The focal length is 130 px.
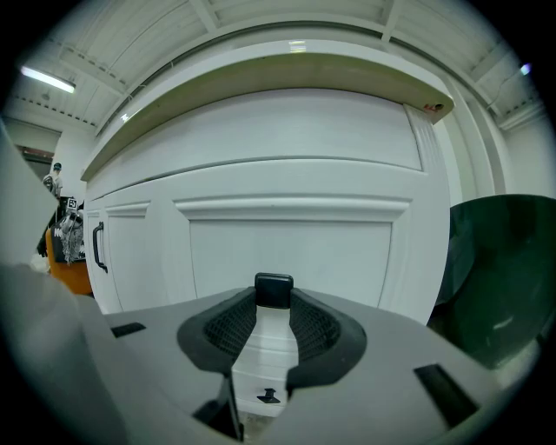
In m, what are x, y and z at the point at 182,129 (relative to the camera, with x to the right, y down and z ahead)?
(-0.121, -0.123, 0.127)

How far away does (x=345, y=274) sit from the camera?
0.333 feet

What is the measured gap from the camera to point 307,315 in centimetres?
7.6

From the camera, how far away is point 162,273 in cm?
13.9

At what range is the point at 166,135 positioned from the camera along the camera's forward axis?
0.131 metres

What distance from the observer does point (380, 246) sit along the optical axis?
0.314 feet

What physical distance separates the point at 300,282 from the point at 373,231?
87mm

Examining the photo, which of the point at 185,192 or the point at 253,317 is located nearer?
the point at 253,317

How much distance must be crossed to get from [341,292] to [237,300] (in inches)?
3.63

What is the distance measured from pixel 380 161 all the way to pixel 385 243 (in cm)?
7.7

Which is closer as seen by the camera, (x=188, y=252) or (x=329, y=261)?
(x=329, y=261)

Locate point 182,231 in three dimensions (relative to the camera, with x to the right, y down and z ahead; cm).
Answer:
(-10.5, 0.8, 13.0)

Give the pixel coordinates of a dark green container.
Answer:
(500, 286)

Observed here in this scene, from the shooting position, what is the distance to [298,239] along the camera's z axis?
117 millimetres

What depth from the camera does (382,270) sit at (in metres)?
0.097

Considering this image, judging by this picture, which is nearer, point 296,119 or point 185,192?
point 296,119

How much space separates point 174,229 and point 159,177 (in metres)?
0.077

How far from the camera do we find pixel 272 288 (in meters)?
0.102
